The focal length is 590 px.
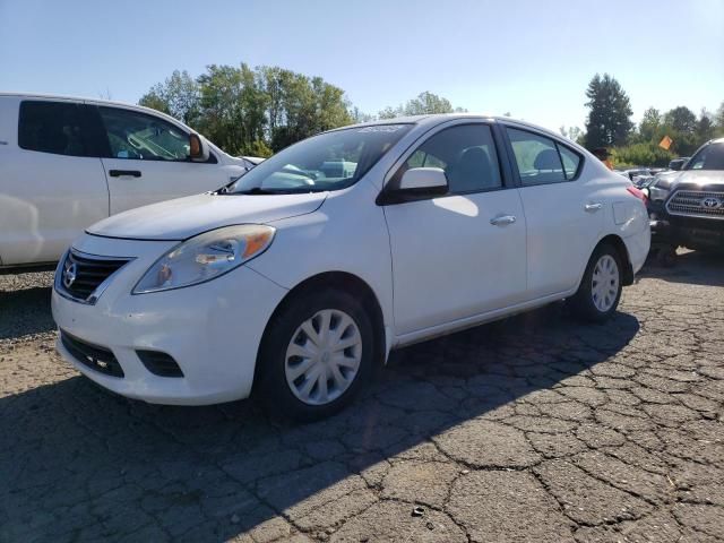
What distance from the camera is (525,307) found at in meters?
4.13

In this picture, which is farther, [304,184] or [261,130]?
[261,130]

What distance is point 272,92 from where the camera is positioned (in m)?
63.8

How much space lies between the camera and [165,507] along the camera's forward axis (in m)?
2.38

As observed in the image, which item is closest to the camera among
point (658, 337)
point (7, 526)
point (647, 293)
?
point (7, 526)

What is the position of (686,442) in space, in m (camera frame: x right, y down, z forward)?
(1.55, 0.82, 2.81)

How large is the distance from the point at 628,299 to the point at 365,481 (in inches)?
169

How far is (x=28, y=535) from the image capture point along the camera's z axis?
2.22m

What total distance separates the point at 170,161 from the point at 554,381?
4.37 meters

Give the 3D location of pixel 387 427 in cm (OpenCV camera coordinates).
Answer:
(13, 80, 303)

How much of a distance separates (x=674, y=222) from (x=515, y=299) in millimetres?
5033

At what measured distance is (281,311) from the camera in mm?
2822

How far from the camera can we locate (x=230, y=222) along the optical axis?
2896mm

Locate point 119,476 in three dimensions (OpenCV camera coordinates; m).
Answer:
(-1.09, 0.92, 2.62)

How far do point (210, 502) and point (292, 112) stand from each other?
64.4 metres

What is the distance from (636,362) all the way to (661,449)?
50.4 inches

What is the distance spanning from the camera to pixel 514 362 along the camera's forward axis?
397 cm

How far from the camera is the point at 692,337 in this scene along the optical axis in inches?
175

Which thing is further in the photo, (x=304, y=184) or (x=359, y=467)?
(x=304, y=184)

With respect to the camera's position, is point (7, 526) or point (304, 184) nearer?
point (7, 526)

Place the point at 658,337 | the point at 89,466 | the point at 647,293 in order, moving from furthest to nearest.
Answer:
1. the point at 647,293
2. the point at 658,337
3. the point at 89,466

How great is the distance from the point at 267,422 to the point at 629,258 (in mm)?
3424

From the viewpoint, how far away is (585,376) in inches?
145
